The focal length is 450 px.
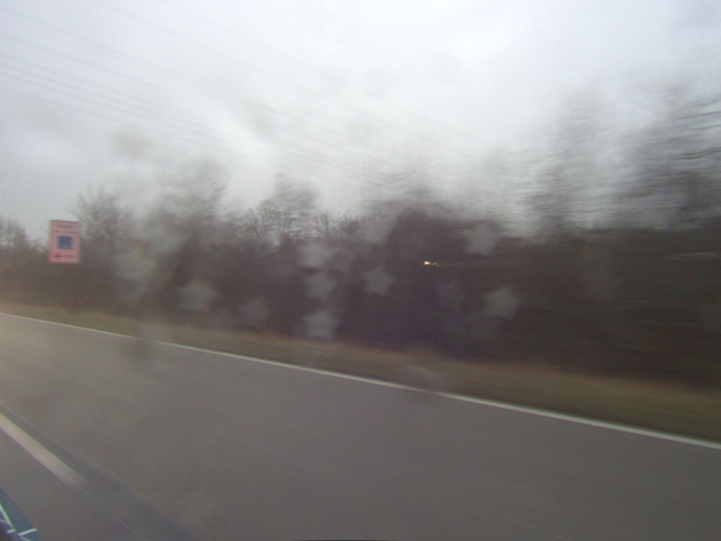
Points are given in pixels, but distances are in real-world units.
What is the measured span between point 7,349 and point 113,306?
48.6ft

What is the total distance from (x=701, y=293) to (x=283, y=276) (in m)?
11.6

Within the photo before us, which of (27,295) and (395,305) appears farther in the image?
(27,295)

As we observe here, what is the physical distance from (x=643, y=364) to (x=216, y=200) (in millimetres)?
15273

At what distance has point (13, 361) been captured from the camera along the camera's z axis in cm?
836

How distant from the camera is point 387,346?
13481 millimetres

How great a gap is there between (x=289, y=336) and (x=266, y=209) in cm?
1111

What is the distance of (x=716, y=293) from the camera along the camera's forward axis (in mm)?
7832

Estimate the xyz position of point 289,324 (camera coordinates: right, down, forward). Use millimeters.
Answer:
(-2173, 1592, 13665)

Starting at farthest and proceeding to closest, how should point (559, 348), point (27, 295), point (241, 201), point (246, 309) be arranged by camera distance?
point (27, 295) > point (241, 201) > point (246, 309) > point (559, 348)

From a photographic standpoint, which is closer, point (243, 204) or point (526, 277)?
point (526, 277)

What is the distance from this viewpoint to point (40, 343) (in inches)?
427

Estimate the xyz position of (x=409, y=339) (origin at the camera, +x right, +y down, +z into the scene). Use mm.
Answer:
(1180, 1611, 10893)

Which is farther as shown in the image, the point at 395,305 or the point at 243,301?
the point at 243,301

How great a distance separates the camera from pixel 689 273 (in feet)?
27.6

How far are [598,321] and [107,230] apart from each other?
26053 mm

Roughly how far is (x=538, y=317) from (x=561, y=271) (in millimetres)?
1063

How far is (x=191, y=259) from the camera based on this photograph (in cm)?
1971

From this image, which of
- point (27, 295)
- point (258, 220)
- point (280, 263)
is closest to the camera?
point (280, 263)

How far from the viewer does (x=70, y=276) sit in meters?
28.7

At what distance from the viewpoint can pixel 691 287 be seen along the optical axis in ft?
26.0

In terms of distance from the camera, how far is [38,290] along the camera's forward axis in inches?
1261

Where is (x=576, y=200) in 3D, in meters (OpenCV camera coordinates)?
(5.61, -1.77, 11.87)
